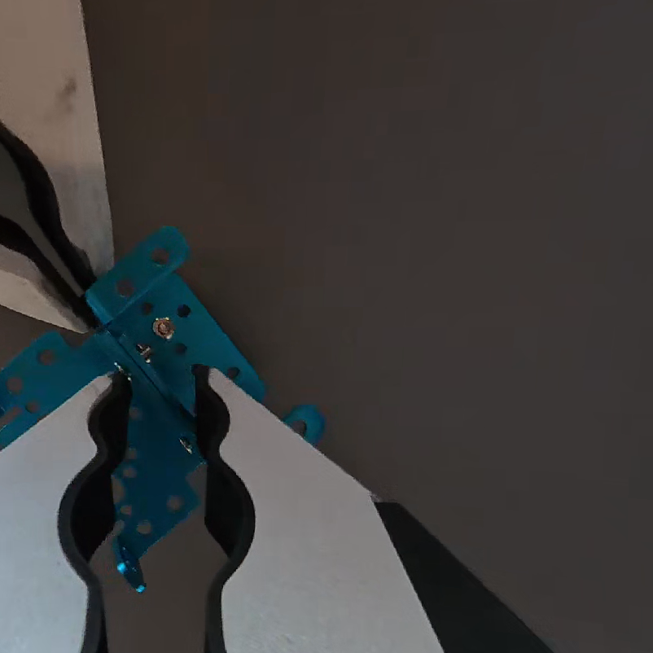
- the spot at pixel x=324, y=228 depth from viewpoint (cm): 18
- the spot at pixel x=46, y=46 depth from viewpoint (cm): 11
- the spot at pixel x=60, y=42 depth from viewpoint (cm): 11
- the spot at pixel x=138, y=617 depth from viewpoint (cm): 19
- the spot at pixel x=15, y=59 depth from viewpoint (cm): 11
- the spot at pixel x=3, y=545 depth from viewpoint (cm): 8
